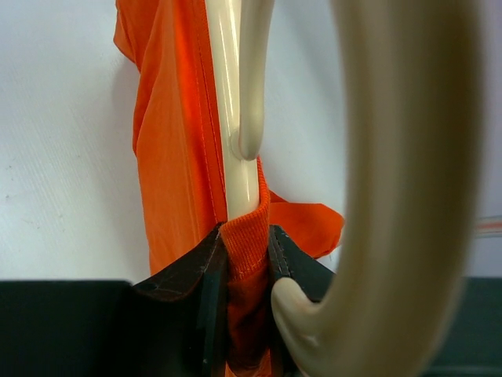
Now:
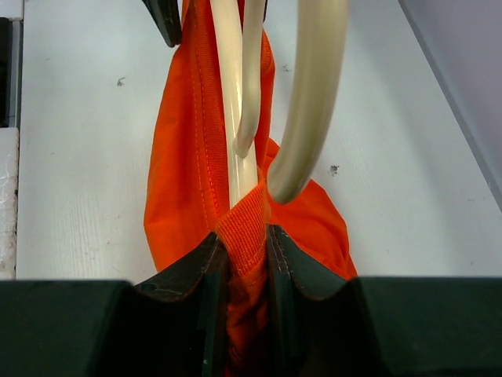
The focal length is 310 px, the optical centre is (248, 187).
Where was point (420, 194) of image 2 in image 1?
[312, 97]
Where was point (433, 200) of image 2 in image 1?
[323, 102]
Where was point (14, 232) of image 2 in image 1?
out of view
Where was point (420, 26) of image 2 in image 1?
out of view
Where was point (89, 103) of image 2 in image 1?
out of view
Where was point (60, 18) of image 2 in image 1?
out of view
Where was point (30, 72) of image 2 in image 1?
out of view
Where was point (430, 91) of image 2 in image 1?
out of view
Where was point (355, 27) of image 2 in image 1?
out of view
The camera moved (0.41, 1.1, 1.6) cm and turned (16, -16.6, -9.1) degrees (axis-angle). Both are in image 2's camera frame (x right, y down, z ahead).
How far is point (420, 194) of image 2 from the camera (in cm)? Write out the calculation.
Same point in image 1: (312, 97)
Lens distortion: small
Without the rotation = (312, 97) rotated by (-16, 16.6, 9.1) degrees = (418, 201)
Disparity in y = 201 - 194 = 7 px, too small to triangulate
Depth by eye ≈ 48.1 cm
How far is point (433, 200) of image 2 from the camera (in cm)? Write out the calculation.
Same point in image 1: (323, 102)
Lens distortion: small
Without the rotation = (323, 102) rotated by (-16, 16.6, 9.1) degrees = (431, 208)
Disparity in y = 208 - 200 = 8 px, too small to triangulate
Depth by eye ≈ 48.0 cm
